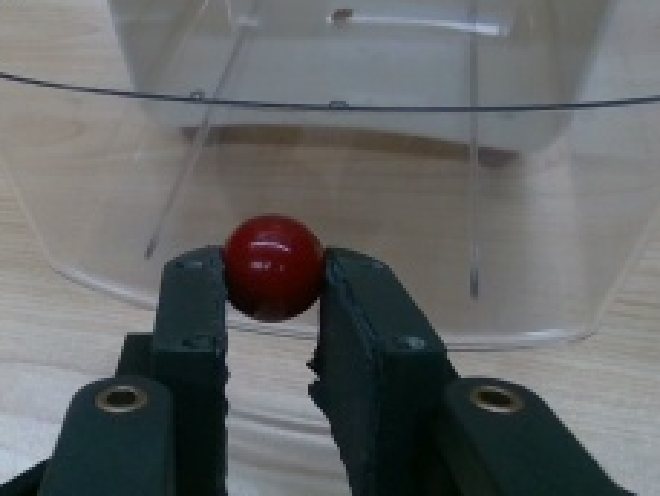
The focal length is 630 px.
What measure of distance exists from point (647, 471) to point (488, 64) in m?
0.158

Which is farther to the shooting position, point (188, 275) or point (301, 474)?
point (301, 474)

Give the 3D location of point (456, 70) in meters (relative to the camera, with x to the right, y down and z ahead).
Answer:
(0.047, -0.067, 0.252)

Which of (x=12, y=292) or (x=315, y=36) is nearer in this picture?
(x=12, y=292)

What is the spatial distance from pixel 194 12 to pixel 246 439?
0.669 feet

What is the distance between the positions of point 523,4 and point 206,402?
25.5 centimetres

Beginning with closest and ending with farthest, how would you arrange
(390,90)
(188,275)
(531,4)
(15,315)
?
(188,275) → (15,315) → (390,90) → (531,4)

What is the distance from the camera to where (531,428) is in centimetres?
7.0

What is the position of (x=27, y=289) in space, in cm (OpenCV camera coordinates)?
(-9.2, 1.3, 17.8)

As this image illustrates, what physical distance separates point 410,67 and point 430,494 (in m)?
0.203

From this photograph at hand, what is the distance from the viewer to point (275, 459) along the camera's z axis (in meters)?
0.149

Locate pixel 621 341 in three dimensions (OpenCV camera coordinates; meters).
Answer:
(0.071, 0.024, 0.170)

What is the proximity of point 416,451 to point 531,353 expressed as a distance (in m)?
0.096

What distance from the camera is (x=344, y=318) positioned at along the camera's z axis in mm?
89

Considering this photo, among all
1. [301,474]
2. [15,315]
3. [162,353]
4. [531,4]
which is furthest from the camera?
[531,4]

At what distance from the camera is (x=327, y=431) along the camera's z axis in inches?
6.05

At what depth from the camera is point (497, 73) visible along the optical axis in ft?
0.822

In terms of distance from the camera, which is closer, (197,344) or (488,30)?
(197,344)

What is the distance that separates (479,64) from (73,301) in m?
0.175

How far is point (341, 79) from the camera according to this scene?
0.251m

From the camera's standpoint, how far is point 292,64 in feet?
0.845

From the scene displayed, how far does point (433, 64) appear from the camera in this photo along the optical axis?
0.254 meters

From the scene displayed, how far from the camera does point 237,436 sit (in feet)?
0.500
